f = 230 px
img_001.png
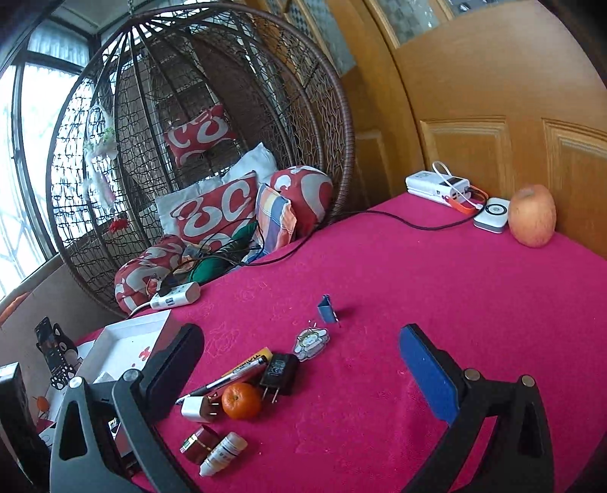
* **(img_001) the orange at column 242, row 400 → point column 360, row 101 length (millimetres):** 679
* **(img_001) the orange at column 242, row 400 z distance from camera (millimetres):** 165
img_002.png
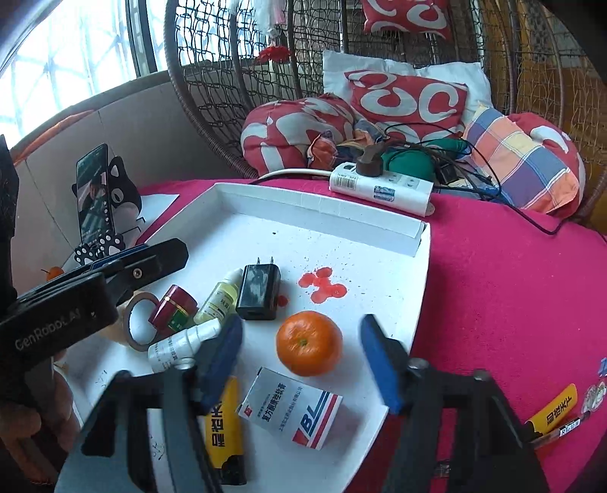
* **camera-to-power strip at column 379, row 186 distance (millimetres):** 229
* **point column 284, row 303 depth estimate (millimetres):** 173
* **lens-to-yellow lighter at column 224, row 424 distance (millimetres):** 106
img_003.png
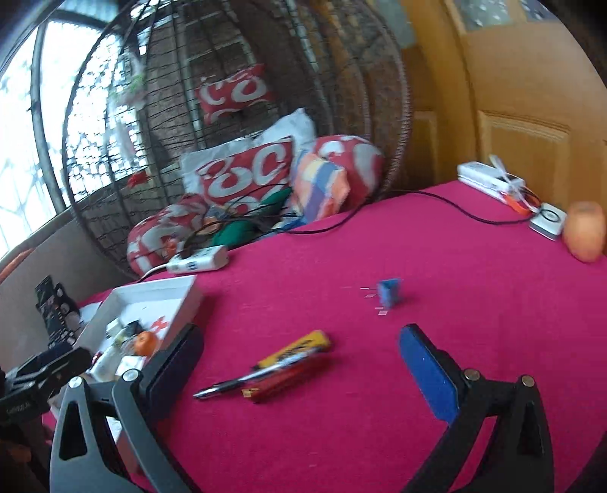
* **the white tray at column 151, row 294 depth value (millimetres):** 340
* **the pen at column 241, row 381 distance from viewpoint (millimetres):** 173
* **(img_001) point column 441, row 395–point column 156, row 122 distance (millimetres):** 1123
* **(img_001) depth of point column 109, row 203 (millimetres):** 525
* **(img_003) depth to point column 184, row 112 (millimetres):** 716
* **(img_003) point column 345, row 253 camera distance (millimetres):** 307
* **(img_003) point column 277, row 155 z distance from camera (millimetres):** 736
